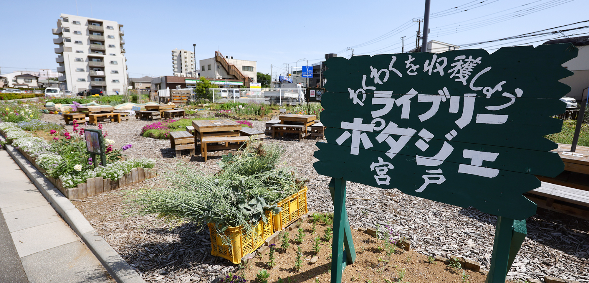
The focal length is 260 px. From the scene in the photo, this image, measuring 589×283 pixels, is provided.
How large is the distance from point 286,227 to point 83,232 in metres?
2.68

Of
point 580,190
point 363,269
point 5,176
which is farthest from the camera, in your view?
point 5,176

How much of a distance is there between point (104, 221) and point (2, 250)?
1.03m

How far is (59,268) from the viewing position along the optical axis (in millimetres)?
2902

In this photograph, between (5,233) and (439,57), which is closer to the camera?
(439,57)

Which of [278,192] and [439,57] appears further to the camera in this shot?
[278,192]

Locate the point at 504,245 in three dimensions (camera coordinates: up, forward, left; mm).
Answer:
(-666, 1690, -1347)

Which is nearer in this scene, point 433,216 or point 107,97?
point 433,216

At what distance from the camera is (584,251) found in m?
3.03

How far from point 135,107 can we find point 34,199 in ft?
45.5

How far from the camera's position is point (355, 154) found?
6.82ft

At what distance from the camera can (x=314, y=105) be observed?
15953 millimetres

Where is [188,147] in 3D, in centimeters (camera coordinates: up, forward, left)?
(-15, 687, 275)

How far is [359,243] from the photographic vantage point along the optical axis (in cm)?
310

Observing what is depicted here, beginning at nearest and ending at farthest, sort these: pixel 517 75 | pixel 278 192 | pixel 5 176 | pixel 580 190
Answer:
pixel 517 75 → pixel 278 192 → pixel 580 190 → pixel 5 176

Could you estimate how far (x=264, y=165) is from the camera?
11.0 ft

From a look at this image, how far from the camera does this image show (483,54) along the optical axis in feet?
5.16

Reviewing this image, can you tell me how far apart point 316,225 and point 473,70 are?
2539 mm

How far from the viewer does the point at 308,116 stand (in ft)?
30.6

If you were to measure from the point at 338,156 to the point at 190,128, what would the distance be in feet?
24.5

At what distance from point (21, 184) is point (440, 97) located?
7669 millimetres

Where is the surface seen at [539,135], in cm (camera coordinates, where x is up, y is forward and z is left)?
(3, 145, -135)

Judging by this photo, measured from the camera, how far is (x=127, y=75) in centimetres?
5459
